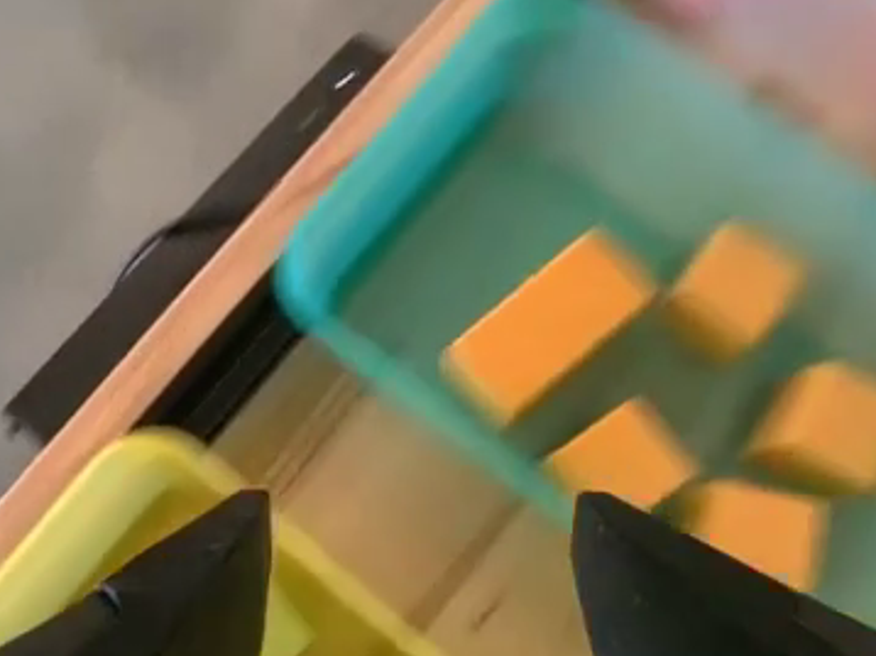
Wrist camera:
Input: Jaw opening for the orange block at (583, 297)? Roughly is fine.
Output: Roughly 3 cm.
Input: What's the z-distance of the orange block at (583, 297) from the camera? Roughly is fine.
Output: Roughly 24 cm.
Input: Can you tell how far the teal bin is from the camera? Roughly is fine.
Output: Roughly 28 cm.
